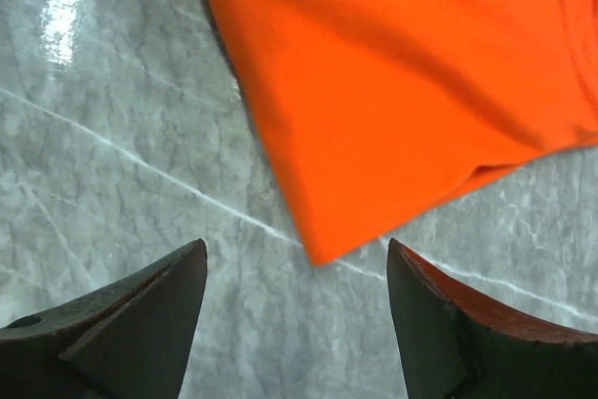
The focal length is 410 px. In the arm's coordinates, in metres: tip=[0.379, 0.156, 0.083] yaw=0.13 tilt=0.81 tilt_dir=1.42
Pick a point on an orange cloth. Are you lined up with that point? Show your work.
Orange cloth: pixel (404, 80)
Going straight down, the gripper lands at: (261, 222)
Gap right in the picture ≈ 0.072 m
Gap up in the picture ≈ 0.075 m
Picture right, in the arm's axes = (cos(yaw), sin(yaw)) = (cos(0.13), sin(0.13)) = (0.992, 0.130)
Picture up, in the arm's axes = (-sin(yaw), cos(yaw)) = (-0.130, 0.992)
Move = gap right × picture right + gap up × picture up = 0.072 × (0.992, 0.130) + 0.075 × (-0.130, 0.992) = (0.062, 0.084) m
New position = tip + move = (0.379, 0.156) + (0.062, 0.084) = (0.441, 0.240) m
Distance to move = √(0.062² + 0.084²) = 0.104 m
Lined up (within 0.02 m)? 0.104 ≥ 0.02, so no
